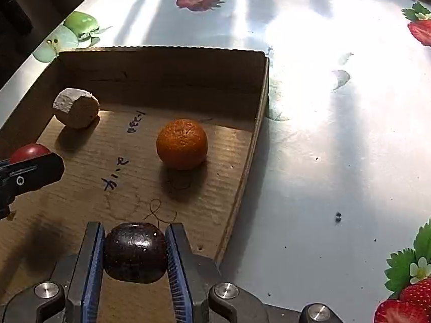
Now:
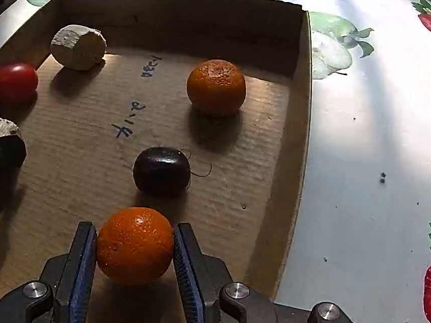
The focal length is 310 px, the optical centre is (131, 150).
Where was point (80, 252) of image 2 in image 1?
on the gripper
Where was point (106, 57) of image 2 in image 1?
[101, 114]
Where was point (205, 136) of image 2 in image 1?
[173, 187]
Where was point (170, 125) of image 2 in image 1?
[146, 178]
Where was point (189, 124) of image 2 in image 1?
[161, 176]
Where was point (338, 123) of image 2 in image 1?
[299, 164]
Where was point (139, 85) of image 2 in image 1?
[125, 141]
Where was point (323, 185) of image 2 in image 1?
[275, 227]
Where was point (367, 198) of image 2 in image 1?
[319, 238]
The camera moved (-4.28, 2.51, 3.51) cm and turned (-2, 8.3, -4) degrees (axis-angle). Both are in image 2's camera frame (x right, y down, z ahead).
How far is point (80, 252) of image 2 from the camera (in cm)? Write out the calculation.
Same point in image 1: it moves with the camera, so can't triangulate
Depth by eye ≈ 9.7 cm
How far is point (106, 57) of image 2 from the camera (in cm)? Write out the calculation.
Same point in image 1: (101, 114)
Lens distortion: small
Without the rotation = (101, 114) rotated by (2, -8.3, 4) degrees = (58, 98)
Shift in x = 58 - 106 = -48 px
Pixels from centre = 58 - 131 = -73 px
Depth = (focal length · move right - pixels from centre · move ahead) / shift = (310 · (-4.28) - (-73) · 3.51) / (-48) = (-1326.8 - (-256.23)) / (-48) = -1070.57 / (-48) = 22.3 cm
